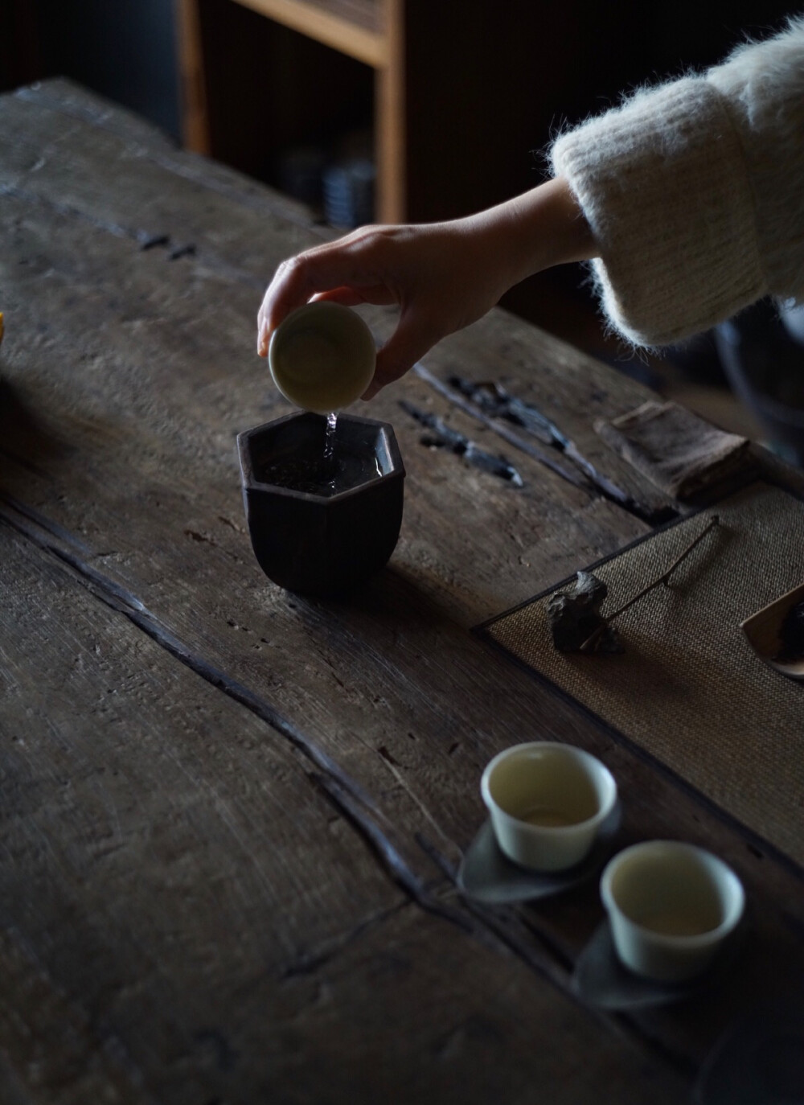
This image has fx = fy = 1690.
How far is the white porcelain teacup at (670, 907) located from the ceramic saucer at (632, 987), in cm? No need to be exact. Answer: 4 centimeters
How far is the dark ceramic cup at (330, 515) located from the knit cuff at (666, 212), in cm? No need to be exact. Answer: 25 centimeters
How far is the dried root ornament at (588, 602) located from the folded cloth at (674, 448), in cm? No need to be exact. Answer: 18 centimeters
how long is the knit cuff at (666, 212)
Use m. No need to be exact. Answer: 0.14 meters
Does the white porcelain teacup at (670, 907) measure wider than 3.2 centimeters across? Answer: yes
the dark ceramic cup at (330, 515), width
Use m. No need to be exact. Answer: 0.10 meters
